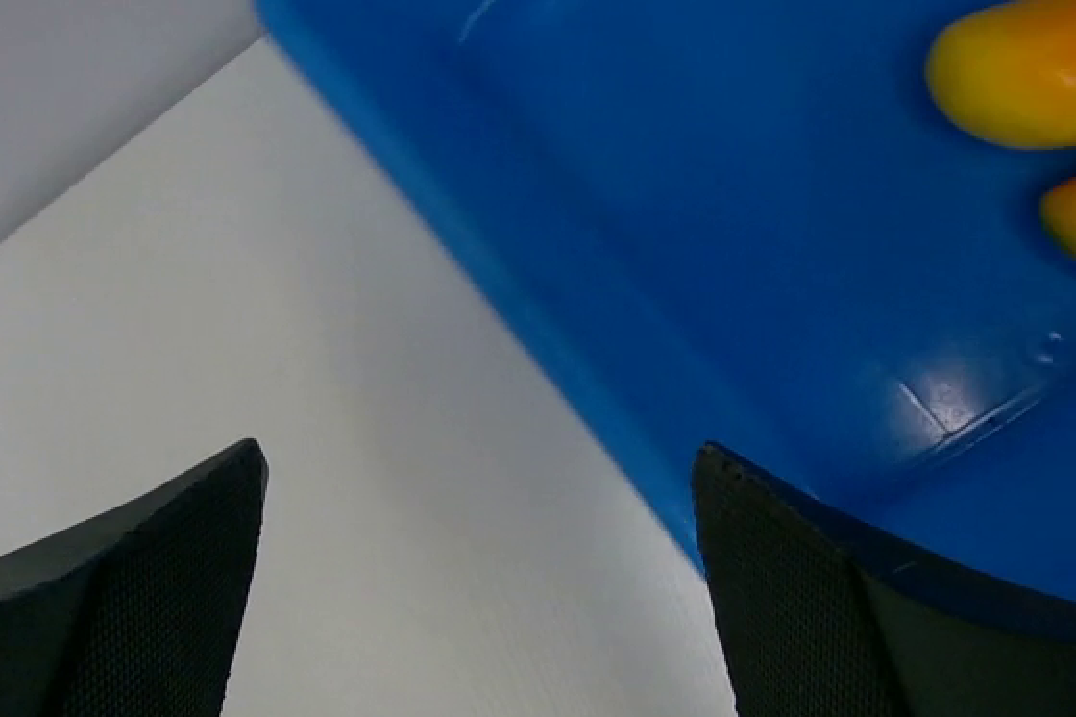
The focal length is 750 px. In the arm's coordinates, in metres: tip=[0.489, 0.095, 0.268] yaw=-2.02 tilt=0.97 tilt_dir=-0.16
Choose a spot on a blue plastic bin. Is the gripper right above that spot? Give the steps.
Blue plastic bin: at (684, 160)
Going straight down, the gripper lands at: (620, 474)
Error right in the picture ~ 0.012 m
Error up in the picture ~ 0.147 m
Picture right, in the arm's axes = (cos(yaw), sin(yaw)) = (cos(-2.02), sin(-2.02)) = (-0.434, -0.901)
Picture up, in the arm's axes = (-sin(yaw), cos(yaw)) = (0.901, -0.434)
Move = error right * picture right + error up * picture up = 0.012 * (-0.434, -0.901) + 0.147 * (0.901, -0.434) = (0.127, -0.075) m
Goal = tip + move = (0.489, 0.095) + (0.127, -0.075) = (0.616, 0.020) m
Distance to move = sqrt(0.127**2 + (-0.075)**2) = 0.147 m
Lined up (within 0.02 m)? 0.147 >= 0.02, so no
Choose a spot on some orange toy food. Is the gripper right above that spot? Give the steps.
Orange toy food: at (1003, 70)
Going straight down, the gripper lands at: (620, 474)
Error right in the picture ~ 0.136 m
Error up in the picture ~ 0.153 m
Picture right, in the arm's axes = (cos(yaw), sin(yaw)) = (cos(-2.02), sin(-2.02)) = (-0.434, -0.901)
Picture up, in the arm's axes = (-sin(yaw), cos(yaw)) = (0.901, -0.434)
Move = error right * picture right + error up * picture up = 0.136 * (-0.434, -0.901) + 0.153 * (0.901, -0.434) = (0.079, -0.189) m
Goal = tip + move = (0.489, 0.095) + (0.079, -0.189) = (0.568, -0.094) m
Distance to move = sqrt(0.079**2 + (-0.189)**2) = 0.205 m
Lined up (within 0.02 m)? 0.205 >= 0.02, so no
